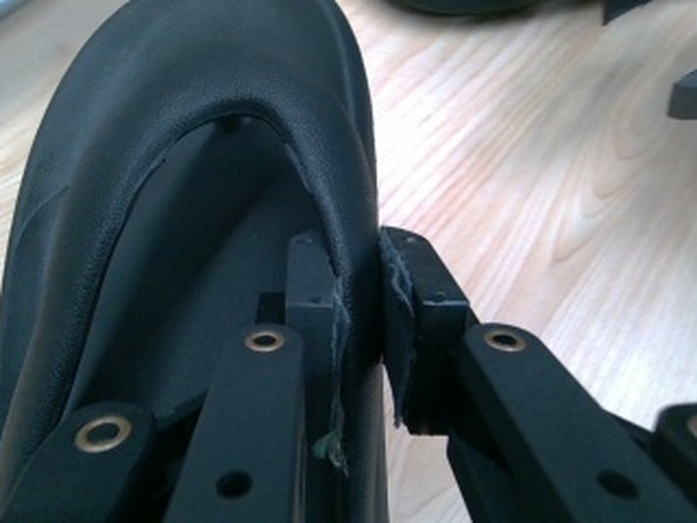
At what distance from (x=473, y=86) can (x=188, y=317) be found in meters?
0.191

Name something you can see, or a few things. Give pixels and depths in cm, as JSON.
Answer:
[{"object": "collar", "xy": [358, 295], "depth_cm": 9.3}]

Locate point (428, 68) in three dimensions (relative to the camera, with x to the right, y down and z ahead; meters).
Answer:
(0.039, -0.096, 0.240)

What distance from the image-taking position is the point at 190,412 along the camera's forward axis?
0.066 meters

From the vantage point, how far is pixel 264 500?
48 mm

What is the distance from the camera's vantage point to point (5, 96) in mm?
180

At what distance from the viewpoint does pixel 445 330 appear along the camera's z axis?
0.077 meters

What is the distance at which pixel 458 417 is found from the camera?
79 millimetres

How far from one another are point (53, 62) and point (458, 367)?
0.689 ft

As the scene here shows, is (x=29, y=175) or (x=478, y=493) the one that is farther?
(x=29, y=175)

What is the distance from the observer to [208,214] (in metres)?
0.132

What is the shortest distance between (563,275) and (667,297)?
5.2cm

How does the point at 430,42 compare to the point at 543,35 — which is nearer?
the point at 430,42

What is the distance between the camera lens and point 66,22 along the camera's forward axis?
0.199 metres

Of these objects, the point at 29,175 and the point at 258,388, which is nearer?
the point at 258,388

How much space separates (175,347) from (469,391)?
76 mm

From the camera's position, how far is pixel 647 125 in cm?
26.3

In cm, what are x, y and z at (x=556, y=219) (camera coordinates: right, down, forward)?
(9.5, -2.0, 22.6)
